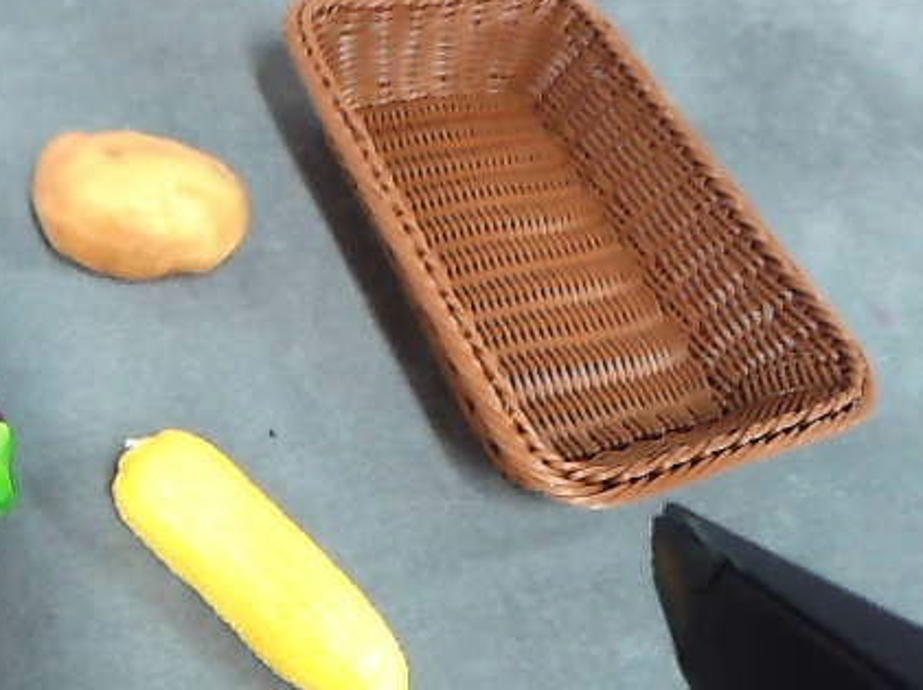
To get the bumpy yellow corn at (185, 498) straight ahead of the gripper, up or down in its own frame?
Down
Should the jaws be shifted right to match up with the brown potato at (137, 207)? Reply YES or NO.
NO
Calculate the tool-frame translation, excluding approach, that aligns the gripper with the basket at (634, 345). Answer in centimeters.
Right: 15.5 cm and down: 10.2 cm
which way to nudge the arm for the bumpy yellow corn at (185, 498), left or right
Left
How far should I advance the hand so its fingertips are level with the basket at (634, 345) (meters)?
0.346 m
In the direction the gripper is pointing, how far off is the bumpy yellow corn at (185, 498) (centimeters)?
19.4 cm
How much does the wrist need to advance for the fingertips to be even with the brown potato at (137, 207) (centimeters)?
28.7 cm
